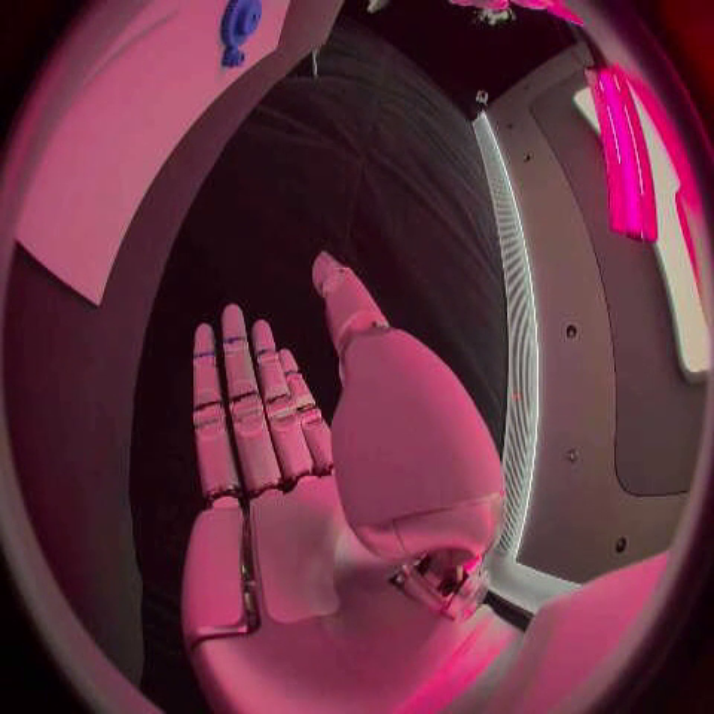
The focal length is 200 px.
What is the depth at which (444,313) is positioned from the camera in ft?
3.08

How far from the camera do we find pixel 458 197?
1127 mm

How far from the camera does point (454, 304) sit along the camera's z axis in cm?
98.5

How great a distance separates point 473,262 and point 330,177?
996 millimetres

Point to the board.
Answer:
[134, 134]

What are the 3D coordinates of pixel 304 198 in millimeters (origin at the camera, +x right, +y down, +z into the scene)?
(-175, -475, 650)

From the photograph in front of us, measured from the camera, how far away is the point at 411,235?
880mm

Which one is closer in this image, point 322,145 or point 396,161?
point 322,145

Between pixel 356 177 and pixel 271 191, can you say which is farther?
pixel 356 177

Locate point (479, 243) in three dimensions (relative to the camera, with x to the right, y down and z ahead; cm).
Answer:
(94.0, -66.4, 119.3)

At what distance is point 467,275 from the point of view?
1.07 meters

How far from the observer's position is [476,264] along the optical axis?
114.1 cm

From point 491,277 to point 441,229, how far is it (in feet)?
1.95

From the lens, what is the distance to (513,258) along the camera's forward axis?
49.49 inches

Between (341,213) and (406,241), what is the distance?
335 mm

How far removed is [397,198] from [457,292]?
51.9 centimetres

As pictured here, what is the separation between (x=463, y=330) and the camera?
3.290ft

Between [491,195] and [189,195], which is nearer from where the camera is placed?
[189,195]
